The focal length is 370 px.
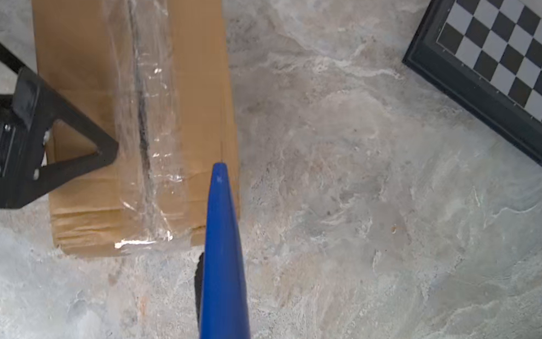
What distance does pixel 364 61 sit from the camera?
0.52 meters

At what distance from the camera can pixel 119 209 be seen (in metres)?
0.24

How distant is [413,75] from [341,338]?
325 millimetres

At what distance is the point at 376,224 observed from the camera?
474mm

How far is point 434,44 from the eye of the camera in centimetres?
50.1

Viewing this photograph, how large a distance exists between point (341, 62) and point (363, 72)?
31mm

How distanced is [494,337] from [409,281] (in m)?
0.14

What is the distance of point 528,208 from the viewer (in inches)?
21.68

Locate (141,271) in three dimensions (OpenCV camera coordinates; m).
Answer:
(-0.141, 0.102, 0.372)

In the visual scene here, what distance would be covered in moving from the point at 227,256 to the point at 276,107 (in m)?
0.37

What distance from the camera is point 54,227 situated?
0.23 m

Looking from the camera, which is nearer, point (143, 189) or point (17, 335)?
point (143, 189)

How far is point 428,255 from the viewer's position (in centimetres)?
48.8

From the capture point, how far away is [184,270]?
387mm

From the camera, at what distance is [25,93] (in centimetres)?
17.8

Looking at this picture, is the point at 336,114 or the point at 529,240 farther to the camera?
the point at 529,240

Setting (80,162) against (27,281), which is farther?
(27,281)

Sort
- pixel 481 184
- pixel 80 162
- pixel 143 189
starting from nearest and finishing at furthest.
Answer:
1. pixel 80 162
2. pixel 143 189
3. pixel 481 184

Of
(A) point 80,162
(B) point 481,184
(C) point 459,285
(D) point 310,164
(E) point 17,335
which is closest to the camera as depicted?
(A) point 80,162

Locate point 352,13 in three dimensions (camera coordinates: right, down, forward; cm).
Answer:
(9.4, -17.2, 52.4)

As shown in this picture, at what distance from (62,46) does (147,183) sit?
10.3 cm

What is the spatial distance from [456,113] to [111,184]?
462 millimetres

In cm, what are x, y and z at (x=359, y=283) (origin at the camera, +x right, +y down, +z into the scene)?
(10.5, 13.2, 45.0)
